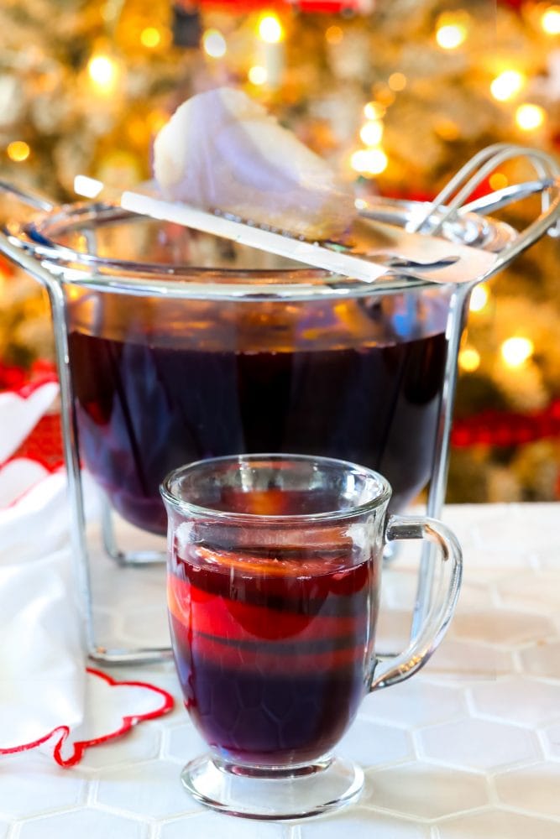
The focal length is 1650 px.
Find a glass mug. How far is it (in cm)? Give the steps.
Location: (285, 621)
Opposite edges: (269, 817), (297, 455)
Size in the image = √((297 − 269)² + (817 − 455)²) = 363 px
Real size ≈ 14.0 cm
Depth = focal length × real size ÷ size in the image = 1650 × 14.0 ÷ 363 = 63.6 cm
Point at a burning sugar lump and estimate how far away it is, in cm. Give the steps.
Location: (248, 168)
Opposite edges: (164, 126), (352, 218)
Size in the image = √((352 − 164)² + (218 − 126)²) = 209 px
Real size ≈ 9.4 cm
Depth = focal length × real size ÷ size in the image = 1650 × 9.4 ÷ 209 = 74.2 cm
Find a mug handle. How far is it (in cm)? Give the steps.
Location: (438, 599)
Opposite edges: (406, 678), (440, 522)
Size in the image = √((440 − 406)² + (678 − 522)²) = 160 px
Real size ≈ 6.3 cm
Depth = focal length × real size ÷ size in the image = 1650 × 6.3 ÷ 160 = 65.0 cm
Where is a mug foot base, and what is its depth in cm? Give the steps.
Location: (273, 789)
Opposite edges: (184, 785), (360, 790)
Size in the image = √((360 − 184)² + (790 − 785)²) = 176 px
Real size ≈ 6.9 cm
Depth = focal length × real size ÷ size in the image = 1650 × 6.9 ÷ 176 = 64.7 cm
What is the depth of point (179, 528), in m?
0.639
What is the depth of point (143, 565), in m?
0.902
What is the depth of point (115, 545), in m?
0.919
